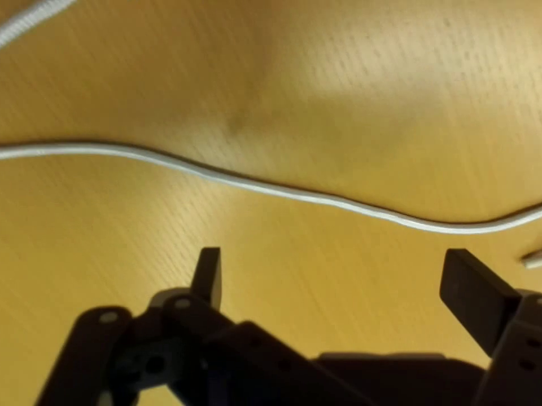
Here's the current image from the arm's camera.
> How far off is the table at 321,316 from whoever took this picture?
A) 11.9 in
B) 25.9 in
A)
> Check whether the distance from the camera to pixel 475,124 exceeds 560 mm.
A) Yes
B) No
B)
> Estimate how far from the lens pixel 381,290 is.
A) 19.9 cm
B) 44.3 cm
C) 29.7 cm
C)
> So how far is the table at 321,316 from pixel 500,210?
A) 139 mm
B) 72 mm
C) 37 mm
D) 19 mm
A)
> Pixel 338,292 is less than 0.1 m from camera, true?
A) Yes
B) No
B)
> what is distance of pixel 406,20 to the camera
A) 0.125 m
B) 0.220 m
B)
